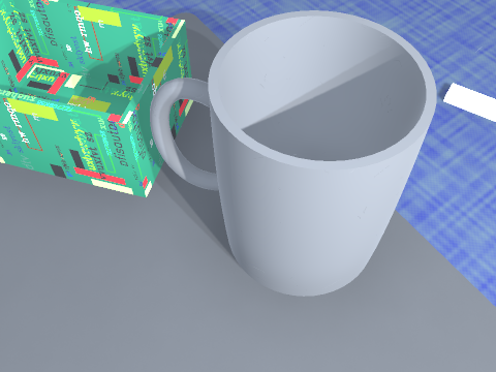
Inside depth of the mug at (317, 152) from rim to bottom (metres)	0.113 metres
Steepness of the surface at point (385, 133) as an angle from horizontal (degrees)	89°
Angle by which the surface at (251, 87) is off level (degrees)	89°
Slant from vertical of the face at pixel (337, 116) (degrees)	2°
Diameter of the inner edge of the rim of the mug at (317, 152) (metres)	0.087 metres
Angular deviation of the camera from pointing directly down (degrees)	36°
